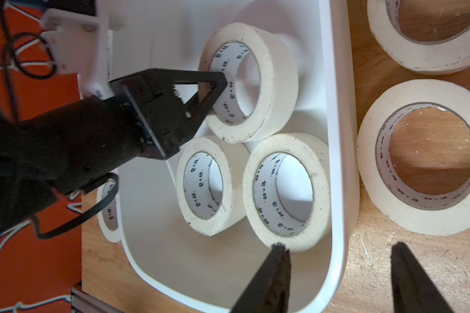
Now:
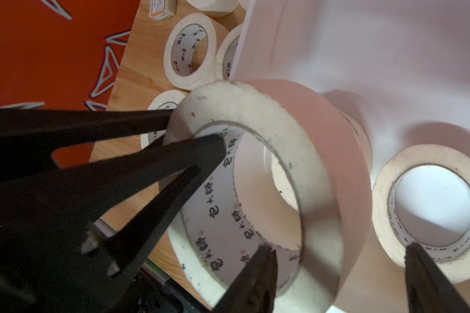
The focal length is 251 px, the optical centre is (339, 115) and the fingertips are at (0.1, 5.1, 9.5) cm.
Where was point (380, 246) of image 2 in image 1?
[258, 238]
